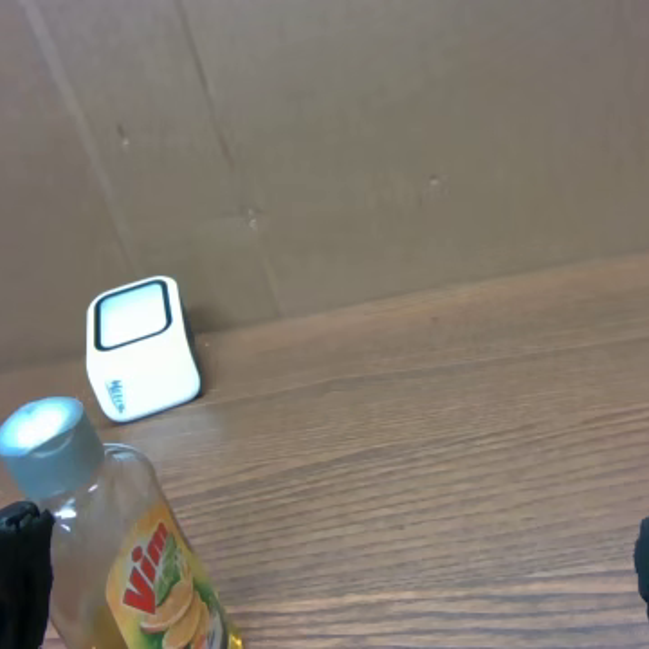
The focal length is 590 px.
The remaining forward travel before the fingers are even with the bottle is 8.5 centimeters.
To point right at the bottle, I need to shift 8.6 centimeters to the left and 11.5 centimeters down.
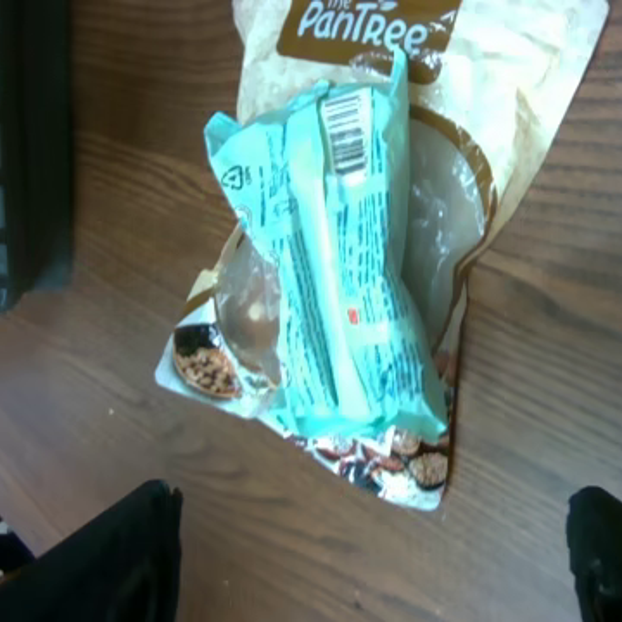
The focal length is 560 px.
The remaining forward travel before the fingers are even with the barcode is 11.7 centimeters.
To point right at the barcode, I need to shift 1.4 centimeters to the left and 5.4 centimeters up.
